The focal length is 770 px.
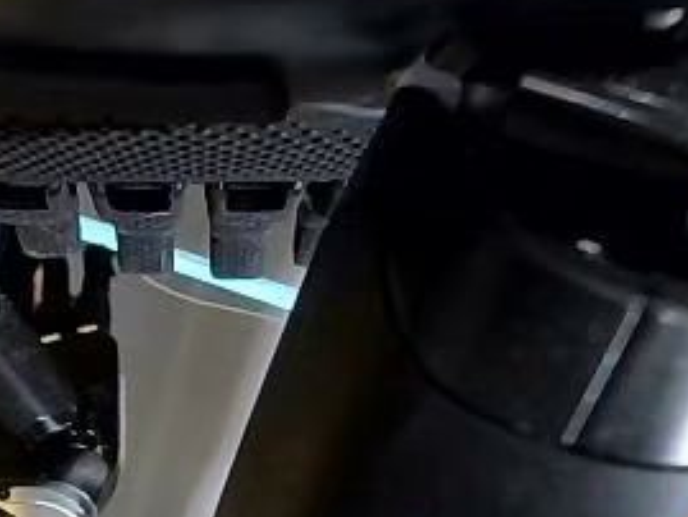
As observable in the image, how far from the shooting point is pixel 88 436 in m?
0.347

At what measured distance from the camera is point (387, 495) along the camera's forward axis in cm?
6.1

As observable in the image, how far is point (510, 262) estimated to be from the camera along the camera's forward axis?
55mm

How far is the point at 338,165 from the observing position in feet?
0.306

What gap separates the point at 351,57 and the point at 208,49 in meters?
0.011

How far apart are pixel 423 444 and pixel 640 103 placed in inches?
1.15

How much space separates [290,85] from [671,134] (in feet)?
0.092

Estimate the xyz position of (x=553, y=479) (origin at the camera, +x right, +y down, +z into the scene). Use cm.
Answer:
(1.5, 1.6, 5.9)

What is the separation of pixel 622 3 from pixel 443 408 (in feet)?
0.100

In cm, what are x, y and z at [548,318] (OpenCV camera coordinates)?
(1.4, 0.4, 5.5)

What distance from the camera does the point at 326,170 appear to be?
0.095 m

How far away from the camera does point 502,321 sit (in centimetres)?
5.6

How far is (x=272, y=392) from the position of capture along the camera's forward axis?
0.231 feet

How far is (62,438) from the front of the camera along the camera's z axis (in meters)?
0.337

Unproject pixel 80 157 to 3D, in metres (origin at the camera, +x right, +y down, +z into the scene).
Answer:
(-0.031, -0.012, 0.088)

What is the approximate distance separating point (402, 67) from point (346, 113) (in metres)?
0.011

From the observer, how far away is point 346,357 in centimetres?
6.2
